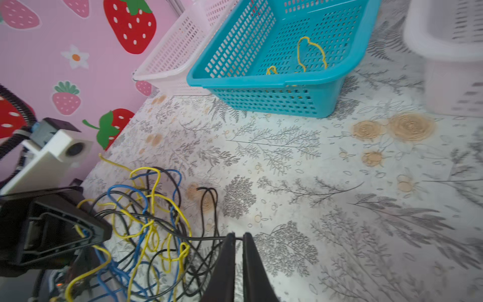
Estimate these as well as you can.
Prompt: Please report the left/right offset of the blue basket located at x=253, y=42 from the gripper. Answer in m.
Response: 0.041 to the right

